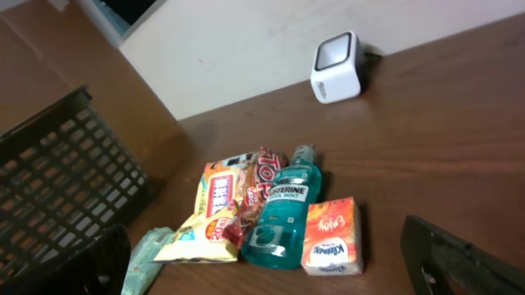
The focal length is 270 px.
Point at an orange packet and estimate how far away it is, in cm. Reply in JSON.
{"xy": [332, 234], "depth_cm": 25.3}
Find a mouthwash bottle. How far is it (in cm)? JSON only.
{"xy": [272, 247], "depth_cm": 27.5}
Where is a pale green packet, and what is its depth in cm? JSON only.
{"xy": [143, 269], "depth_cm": 38.3}
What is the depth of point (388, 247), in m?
0.242
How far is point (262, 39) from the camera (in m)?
0.666
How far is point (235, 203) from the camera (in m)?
0.376
